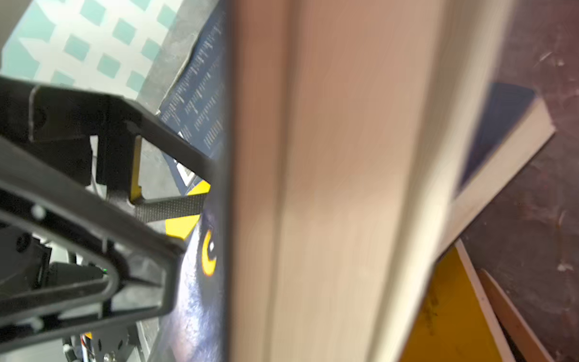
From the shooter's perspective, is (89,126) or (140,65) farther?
(140,65)

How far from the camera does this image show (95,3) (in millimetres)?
526

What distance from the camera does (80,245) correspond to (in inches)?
2.81

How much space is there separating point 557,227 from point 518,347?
0.181 feet

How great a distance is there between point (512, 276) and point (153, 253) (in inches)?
5.79

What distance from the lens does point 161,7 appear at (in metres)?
0.582

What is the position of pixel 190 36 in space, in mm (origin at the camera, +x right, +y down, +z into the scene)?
(-137, -182, 454)

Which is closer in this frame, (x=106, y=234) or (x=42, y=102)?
(x=106, y=234)

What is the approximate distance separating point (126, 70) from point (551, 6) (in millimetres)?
605

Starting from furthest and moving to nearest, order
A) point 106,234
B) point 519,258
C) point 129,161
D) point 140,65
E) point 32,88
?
point 140,65 > point 129,161 > point 519,258 > point 32,88 > point 106,234

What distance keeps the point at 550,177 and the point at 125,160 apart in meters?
0.203

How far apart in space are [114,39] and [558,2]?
598mm

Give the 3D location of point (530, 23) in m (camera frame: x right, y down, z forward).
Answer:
(0.120, -0.072, 0.170)

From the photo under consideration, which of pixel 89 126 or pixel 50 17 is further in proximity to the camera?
pixel 50 17

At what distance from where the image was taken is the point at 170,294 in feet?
0.254

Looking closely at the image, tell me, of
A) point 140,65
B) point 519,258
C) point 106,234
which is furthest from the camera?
point 140,65

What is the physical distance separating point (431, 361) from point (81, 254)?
111mm

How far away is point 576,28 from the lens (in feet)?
0.515

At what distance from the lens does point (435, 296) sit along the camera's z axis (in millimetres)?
119

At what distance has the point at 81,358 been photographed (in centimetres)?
39.4

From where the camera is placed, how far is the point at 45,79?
52.3 cm

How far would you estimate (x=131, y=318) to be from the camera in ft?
0.249

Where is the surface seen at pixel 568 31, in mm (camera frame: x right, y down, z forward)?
(129, -63, 159)
